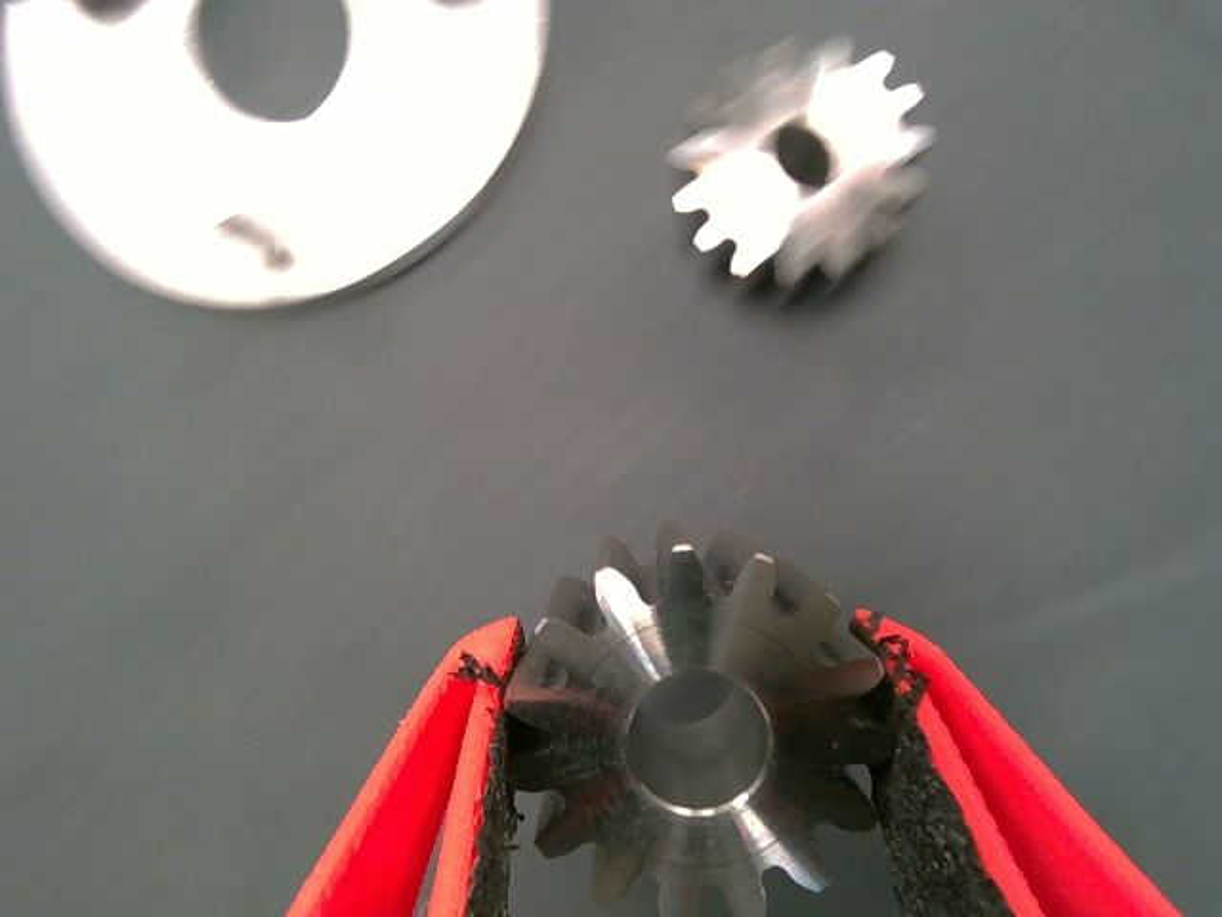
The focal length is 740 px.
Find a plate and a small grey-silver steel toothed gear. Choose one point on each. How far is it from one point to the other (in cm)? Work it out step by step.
Plate: at (268, 144), depth ≈ 18.8 cm
Small grey-silver steel toothed gear: at (697, 736), depth ≈ 8.0 cm
Gap across the image ≈ 14.9 cm
Depth gap = 18.8 - 8.0 = 10.8 cm
Total distance = √(gap across the image² + depth gap²) = √(14.9² + 10.8²) = 18.4 cm
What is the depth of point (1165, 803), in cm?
16.8
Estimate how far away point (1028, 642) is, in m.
0.172
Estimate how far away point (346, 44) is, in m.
0.192
